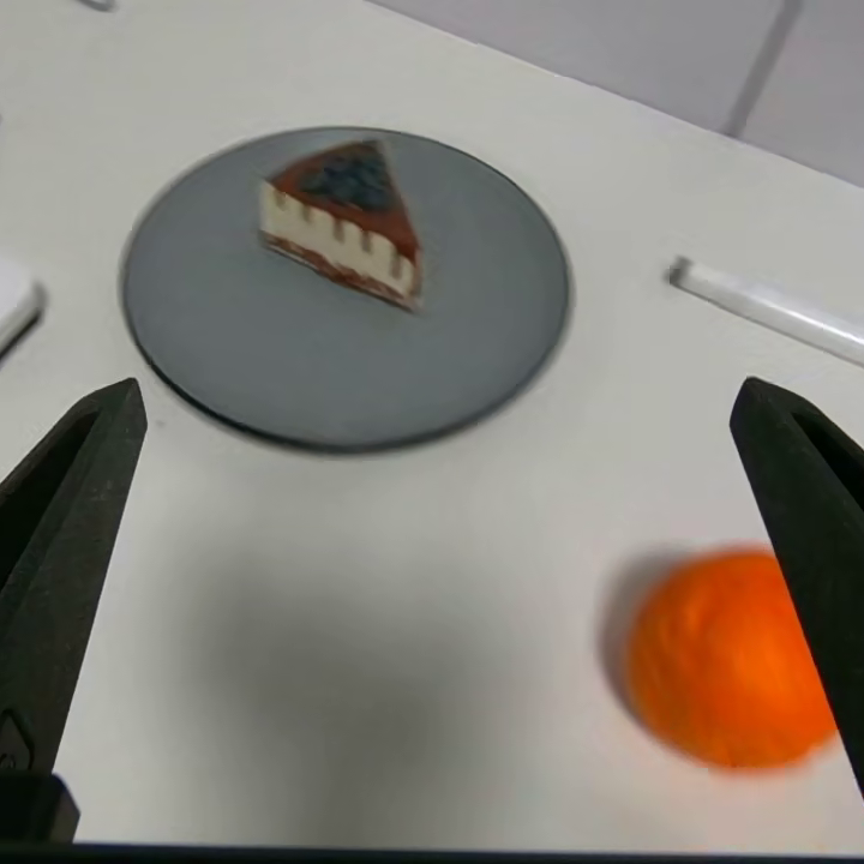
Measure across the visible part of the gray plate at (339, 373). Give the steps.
Real span ≈ 23.5 cm
Edge pixels: (123, 289), (568, 289)
Span in pixels = 568 − 123 = 445 px
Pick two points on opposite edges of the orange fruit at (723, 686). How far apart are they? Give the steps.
Real span ≈ 7.6 cm
Edge pixels: (681, 567), (752, 767)
Span in pixels = √((752 − 681)² + (767 − 567)²) = 212 px
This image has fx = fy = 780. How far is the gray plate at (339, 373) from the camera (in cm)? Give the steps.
Distance from the camera = focal length × real span / span in pixels = 780 × 23.5 / 445 = 41.2 cm
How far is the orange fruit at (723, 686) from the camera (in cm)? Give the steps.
Distance from the camera = focal length × real span / span in pixels = 780 × 7.6 / 212 = 28.0 cm
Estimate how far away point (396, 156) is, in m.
0.473
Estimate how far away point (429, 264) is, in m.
0.429
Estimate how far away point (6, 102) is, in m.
0.502
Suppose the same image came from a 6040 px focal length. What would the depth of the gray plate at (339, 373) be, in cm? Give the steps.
Distance from the camera = focal length × real span / span in pixels = 6040 × 23.5 / 445 = 319.0 cm
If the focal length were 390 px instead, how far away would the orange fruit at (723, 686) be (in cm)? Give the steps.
Distance from the camera = focal length × real span / span in pixels = 390 × 7.6 / 212 = 14.0 cm
